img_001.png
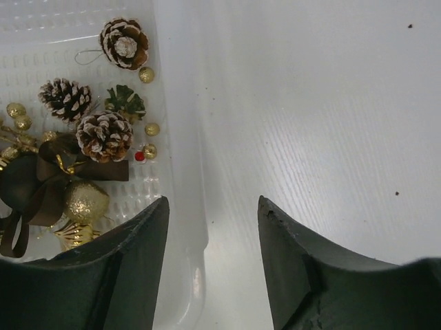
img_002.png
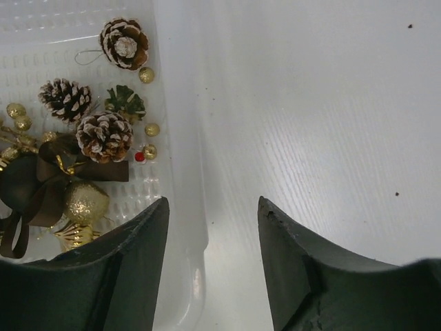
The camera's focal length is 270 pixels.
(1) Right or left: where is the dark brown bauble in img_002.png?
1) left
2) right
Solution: 1)
